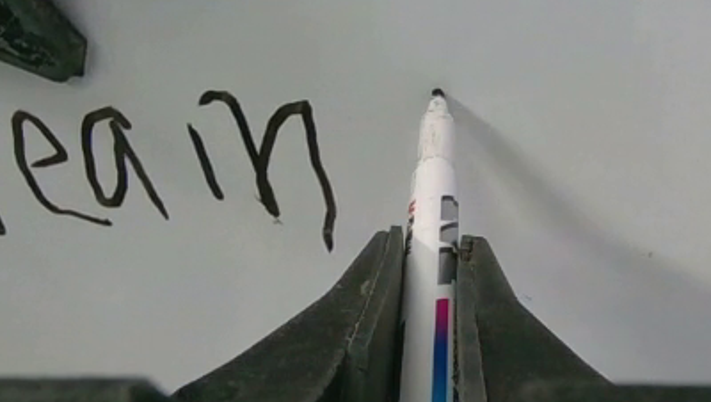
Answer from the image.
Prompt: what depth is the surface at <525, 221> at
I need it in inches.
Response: 7.9in, roughly.

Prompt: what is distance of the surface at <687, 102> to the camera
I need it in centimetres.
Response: That's 17.7cm.

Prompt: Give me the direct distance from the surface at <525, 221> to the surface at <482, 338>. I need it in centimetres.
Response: 11.3cm

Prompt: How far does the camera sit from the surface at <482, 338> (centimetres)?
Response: Estimated at 9.3cm.

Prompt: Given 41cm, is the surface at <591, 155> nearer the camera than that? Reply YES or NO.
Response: YES

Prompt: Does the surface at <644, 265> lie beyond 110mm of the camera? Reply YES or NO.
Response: YES

